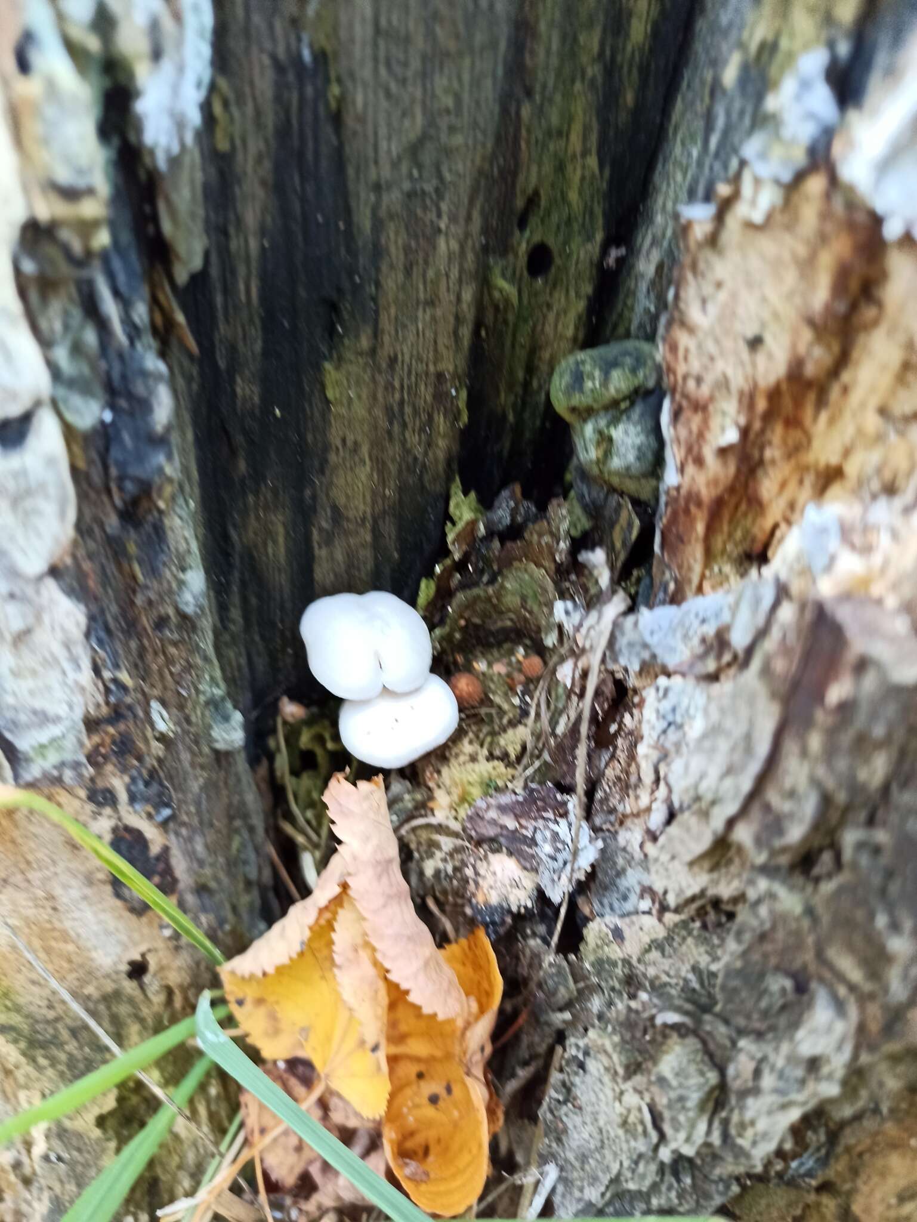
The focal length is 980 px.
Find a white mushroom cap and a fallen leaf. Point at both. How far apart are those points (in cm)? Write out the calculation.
White mushroom cap: pixel (366, 644), depth ~ 14.7 cm
Fallen leaf: pixel (389, 897), depth ~ 13.5 cm
Difference in the image plane ~ 3.5 cm
Depth difference = 14.7 - 13.5 = 1.2 cm
Distance = sqrt(difference in the image plane**2 + depth difference**2) = sqrt(3.5**2 + 1.2**2) = 3.7 cm
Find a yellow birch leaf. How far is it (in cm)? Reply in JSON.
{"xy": [444, 1085], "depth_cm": 14.0}
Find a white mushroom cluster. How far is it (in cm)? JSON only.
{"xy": [379, 676], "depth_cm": 15.0}
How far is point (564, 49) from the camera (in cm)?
12.0
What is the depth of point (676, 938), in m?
0.122
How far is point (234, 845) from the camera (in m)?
0.153
